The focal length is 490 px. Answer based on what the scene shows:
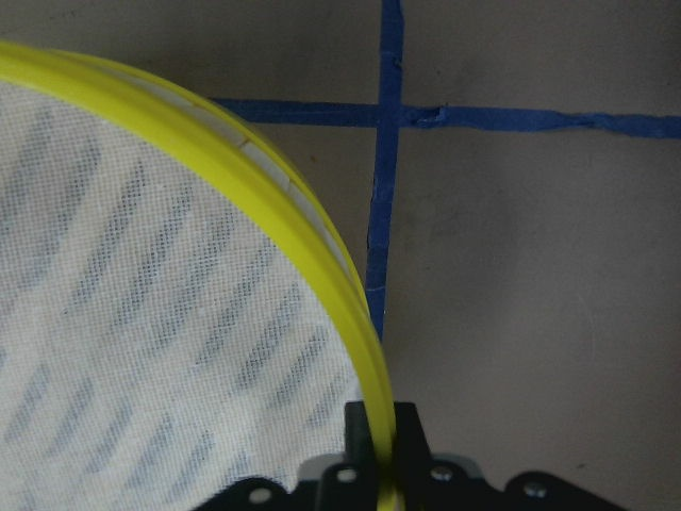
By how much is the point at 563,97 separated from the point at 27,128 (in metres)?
0.207

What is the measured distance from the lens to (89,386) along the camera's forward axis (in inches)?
6.62

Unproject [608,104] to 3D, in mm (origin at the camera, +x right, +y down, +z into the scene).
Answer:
(119, -67, 220)

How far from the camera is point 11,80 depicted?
4.37 inches

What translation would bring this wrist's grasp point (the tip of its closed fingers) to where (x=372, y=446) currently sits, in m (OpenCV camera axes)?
(-0.004, -0.007, -0.029)

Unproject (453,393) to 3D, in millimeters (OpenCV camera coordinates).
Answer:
(60, 74, 266)

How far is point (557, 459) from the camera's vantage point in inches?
10.96

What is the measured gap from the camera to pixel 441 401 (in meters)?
0.268

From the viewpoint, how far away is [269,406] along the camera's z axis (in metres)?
0.167

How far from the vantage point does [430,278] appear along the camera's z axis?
247mm

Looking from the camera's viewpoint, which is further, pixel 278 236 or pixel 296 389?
pixel 296 389

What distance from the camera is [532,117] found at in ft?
0.730

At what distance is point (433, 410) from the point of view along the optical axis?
0.270 metres

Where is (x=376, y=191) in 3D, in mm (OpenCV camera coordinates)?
(16, -30, 234)

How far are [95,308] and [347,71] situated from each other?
140mm

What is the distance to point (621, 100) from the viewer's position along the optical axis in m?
0.220

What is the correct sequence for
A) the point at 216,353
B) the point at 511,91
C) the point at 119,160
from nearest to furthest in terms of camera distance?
the point at 119,160 < the point at 216,353 < the point at 511,91

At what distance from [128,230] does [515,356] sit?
0.653ft

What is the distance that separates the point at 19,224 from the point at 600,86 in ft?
0.762

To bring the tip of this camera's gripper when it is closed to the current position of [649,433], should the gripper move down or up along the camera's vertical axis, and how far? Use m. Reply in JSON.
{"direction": "down", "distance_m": 0.041}

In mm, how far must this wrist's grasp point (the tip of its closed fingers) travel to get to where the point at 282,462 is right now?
38

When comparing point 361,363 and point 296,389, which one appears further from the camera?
point 296,389

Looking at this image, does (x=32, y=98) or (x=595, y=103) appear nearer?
(x=32, y=98)

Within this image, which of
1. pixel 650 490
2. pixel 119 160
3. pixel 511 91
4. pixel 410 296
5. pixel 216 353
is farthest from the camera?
pixel 650 490

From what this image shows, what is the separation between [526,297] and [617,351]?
0.059m

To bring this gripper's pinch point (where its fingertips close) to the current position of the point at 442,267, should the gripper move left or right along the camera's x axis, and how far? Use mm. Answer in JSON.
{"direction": "right", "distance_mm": 37}

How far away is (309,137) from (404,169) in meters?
0.047
